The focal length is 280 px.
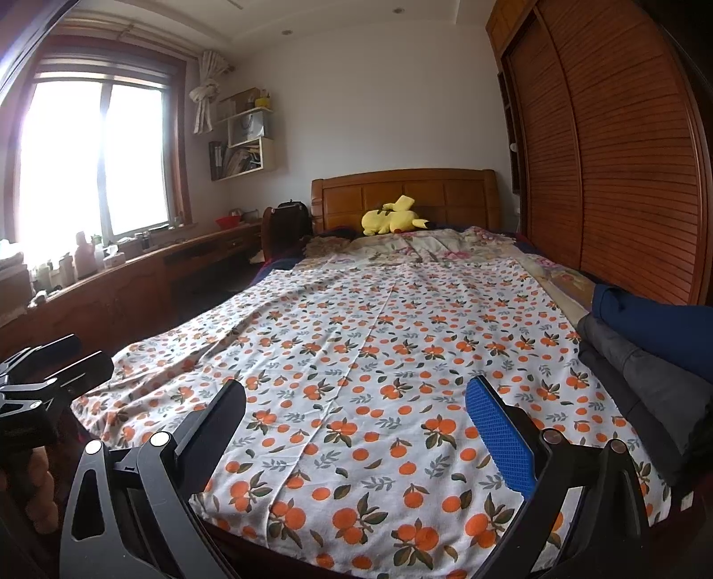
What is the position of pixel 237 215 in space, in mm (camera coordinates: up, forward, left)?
(814, 2268, 1107)

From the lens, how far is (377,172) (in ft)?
6.453

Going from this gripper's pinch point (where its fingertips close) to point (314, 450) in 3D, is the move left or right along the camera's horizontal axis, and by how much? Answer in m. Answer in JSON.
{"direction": "left", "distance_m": 0.059}

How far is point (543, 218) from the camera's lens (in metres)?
1.256

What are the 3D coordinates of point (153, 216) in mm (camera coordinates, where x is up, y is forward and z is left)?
(653, 1562, 1536)

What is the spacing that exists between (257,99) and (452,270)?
2.174 metres

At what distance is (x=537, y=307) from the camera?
63.5 centimetres

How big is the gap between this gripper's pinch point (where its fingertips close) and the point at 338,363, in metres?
0.436

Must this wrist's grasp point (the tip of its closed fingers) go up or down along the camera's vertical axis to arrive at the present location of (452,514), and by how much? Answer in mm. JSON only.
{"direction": "down", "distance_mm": 182}

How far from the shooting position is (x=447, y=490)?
239 millimetres

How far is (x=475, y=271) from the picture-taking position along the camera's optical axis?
3.470ft

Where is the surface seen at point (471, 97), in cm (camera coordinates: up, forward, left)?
(166.4, 160.0, -91.8)

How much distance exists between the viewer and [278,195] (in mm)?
2235

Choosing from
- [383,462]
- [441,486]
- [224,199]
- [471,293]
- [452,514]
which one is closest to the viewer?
[452,514]

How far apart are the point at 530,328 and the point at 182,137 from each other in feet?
8.219

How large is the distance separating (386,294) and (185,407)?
0.706 meters

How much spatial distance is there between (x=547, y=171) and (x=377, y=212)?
1.190m

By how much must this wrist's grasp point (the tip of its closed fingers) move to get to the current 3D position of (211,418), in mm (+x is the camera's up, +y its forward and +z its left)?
(-4, -49, 53)

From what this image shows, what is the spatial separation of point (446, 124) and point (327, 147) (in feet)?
3.266

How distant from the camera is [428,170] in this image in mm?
1881

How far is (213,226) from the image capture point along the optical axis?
209.3cm

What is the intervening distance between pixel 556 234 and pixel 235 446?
5.110 ft

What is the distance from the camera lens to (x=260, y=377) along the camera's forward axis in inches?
20.52

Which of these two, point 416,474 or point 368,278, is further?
point 368,278

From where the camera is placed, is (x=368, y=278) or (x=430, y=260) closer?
(x=368, y=278)

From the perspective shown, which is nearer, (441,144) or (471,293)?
(471,293)

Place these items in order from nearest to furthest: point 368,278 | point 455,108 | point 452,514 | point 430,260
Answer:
point 452,514
point 368,278
point 430,260
point 455,108
